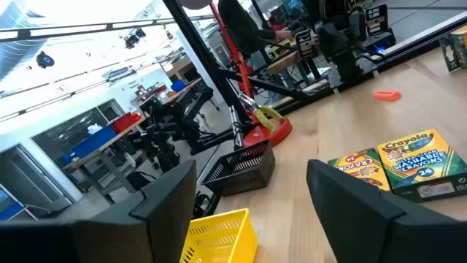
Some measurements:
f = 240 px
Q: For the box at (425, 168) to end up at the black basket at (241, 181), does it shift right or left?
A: left
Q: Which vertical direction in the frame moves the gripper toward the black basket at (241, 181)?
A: down
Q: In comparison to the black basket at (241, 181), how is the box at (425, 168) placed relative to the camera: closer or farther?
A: closer
